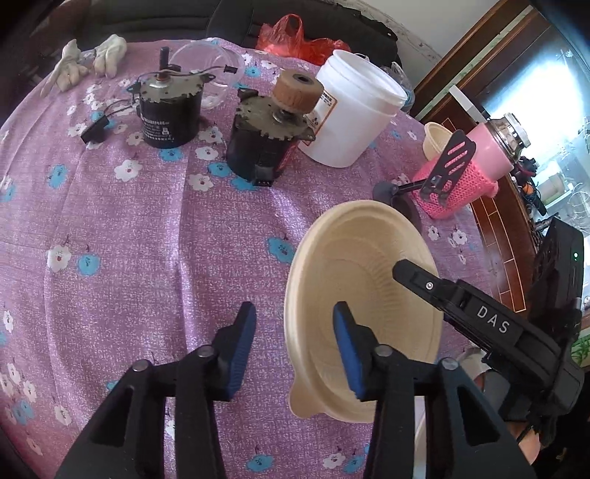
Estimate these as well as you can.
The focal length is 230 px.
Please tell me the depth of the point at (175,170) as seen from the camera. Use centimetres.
16.2 centimetres

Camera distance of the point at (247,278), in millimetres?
153 millimetres

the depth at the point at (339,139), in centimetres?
19.2 centimetres

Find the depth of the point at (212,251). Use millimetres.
150 millimetres

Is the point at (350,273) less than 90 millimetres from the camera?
no

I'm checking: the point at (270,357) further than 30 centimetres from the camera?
no

